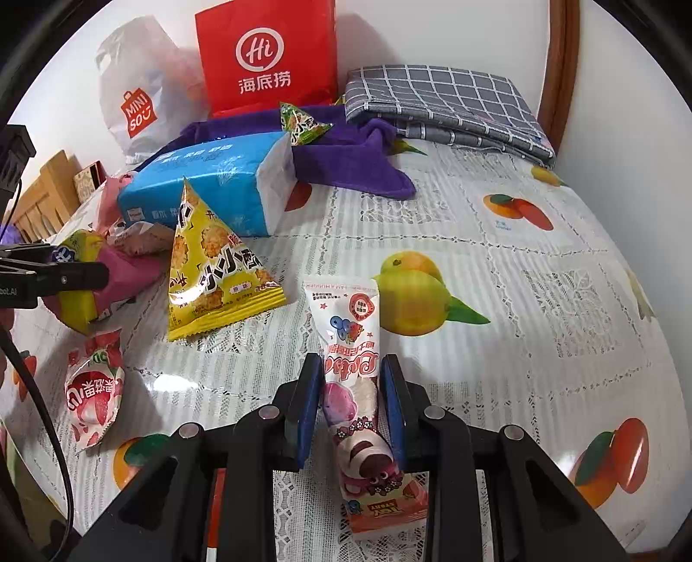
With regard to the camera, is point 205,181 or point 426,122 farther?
point 426,122

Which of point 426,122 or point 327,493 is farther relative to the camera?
point 426,122

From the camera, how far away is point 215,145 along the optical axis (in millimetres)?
182

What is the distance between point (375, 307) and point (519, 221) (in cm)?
18.6

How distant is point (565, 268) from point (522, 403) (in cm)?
13.4

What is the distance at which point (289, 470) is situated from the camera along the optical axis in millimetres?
64

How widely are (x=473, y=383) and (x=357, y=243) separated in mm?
119

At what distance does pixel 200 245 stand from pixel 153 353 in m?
0.073

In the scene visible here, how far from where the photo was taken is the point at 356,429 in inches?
3.71

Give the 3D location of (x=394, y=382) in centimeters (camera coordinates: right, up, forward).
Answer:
(1.6, -3.3, 9.4)

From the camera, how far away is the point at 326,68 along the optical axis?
1.017 feet

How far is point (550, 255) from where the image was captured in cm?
17.9

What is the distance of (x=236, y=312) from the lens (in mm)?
139

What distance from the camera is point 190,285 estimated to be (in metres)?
0.127

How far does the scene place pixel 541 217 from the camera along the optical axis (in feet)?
0.706

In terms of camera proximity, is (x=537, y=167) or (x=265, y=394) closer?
(x=265, y=394)

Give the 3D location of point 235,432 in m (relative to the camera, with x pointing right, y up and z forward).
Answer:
(-0.034, -0.041, 0.065)
